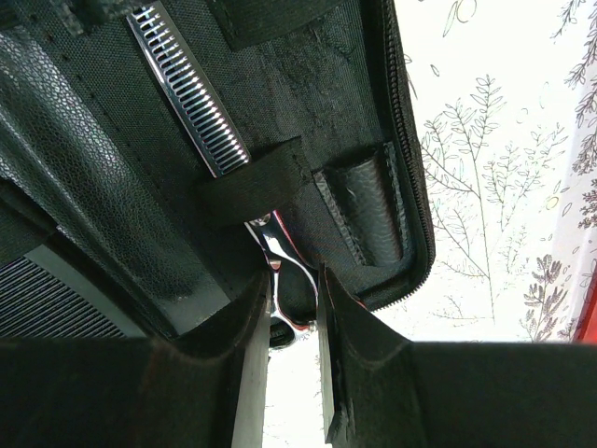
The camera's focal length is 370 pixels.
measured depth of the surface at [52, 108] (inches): 3.9
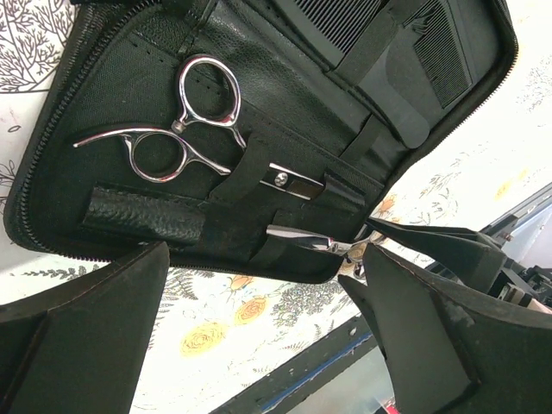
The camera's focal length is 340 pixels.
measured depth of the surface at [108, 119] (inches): 4.8
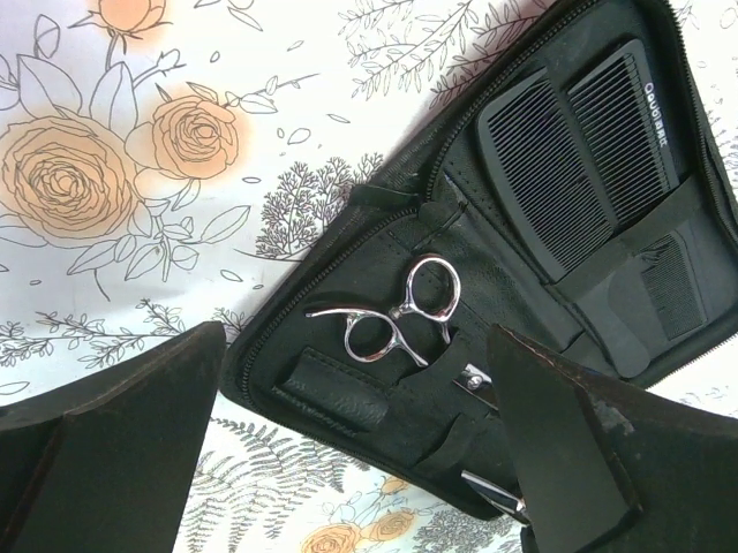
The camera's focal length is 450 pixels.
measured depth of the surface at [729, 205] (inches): 8.0
